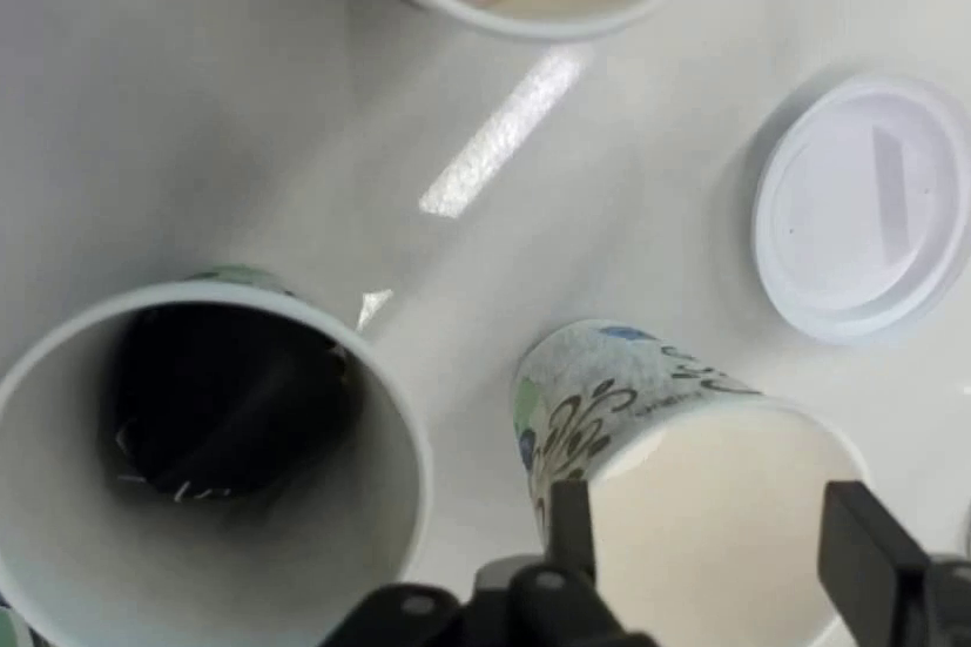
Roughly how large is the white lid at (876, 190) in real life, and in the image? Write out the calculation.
Real size ≈ 9.6 cm
Opposite edges: (799, 332), (933, 86)
Size in the image = √((933 − 799)² + (332 − 86)²) = 280 px
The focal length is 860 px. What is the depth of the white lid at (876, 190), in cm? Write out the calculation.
Distance = focal length × real size / size in the image = 860 × 9.6 / 280 = 29.5 cm
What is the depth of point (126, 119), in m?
0.242
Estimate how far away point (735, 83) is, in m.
0.285
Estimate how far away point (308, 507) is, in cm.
23.5
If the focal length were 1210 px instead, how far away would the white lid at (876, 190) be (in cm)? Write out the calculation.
Distance = focal length × real size / size in the image = 1210 × 9.6 / 280 = 41.5 cm
